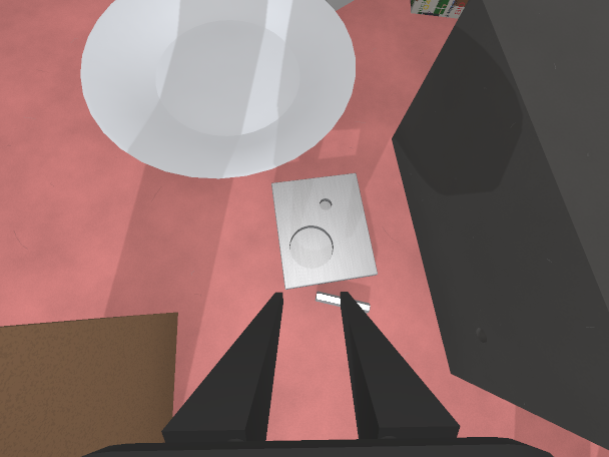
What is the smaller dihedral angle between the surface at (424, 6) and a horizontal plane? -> 90 degrees
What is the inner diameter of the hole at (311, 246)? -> 31 mm
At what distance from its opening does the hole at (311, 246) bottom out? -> 6 mm
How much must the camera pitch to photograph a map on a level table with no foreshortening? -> 16 degrees
